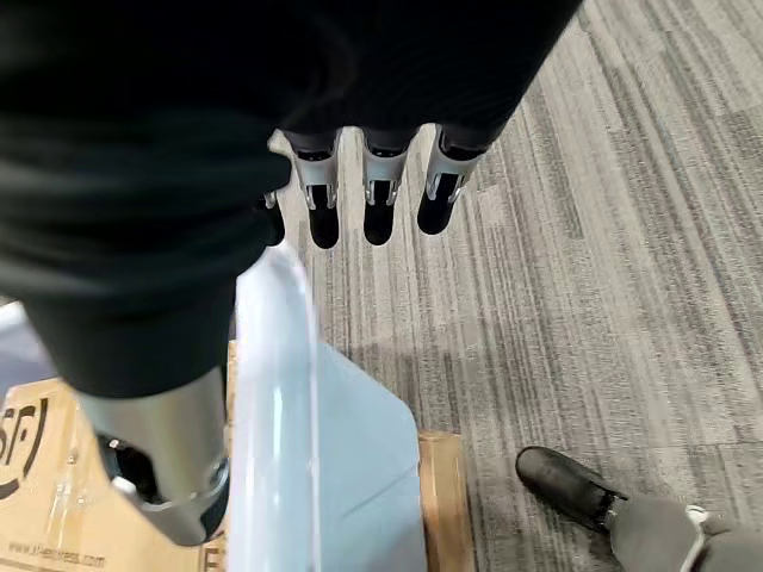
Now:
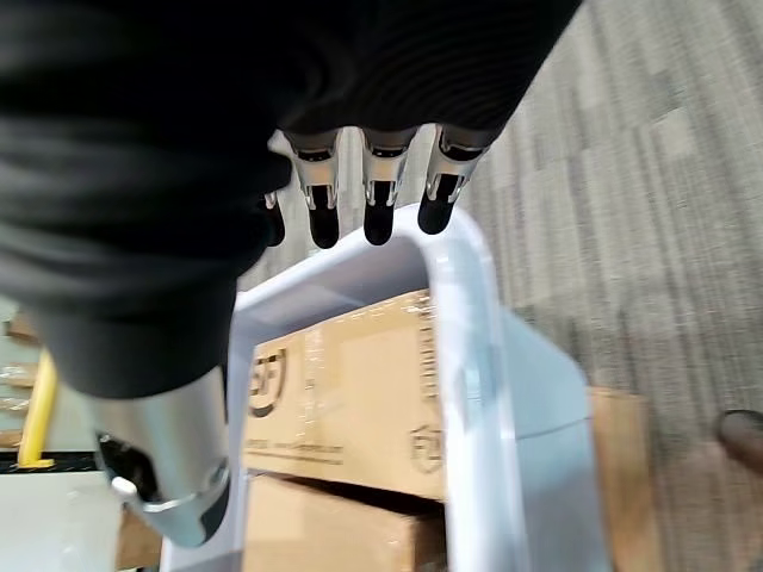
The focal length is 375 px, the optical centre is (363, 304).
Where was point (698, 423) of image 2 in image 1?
[503, 459]
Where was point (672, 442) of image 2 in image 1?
[484, 477]
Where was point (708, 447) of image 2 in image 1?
[511, 481]
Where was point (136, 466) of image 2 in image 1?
on the gripper
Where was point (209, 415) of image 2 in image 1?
on the gripper
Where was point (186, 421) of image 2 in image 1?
on the gripper
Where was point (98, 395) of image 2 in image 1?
on the gripper
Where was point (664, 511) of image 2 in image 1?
[476, 546]
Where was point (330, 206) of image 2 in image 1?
on the gripper
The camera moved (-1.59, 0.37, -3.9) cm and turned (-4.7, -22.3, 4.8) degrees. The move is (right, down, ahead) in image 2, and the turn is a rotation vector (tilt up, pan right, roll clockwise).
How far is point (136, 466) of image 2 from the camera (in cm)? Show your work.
Match in image 1: it moves with the camera, so can't triangulate
Depth by eye ≈ 7.0 cm
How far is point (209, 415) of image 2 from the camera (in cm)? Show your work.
Match in image 1: it moves with the camera, so can't triangulate
Depth by eye ≈ 7.1 cm
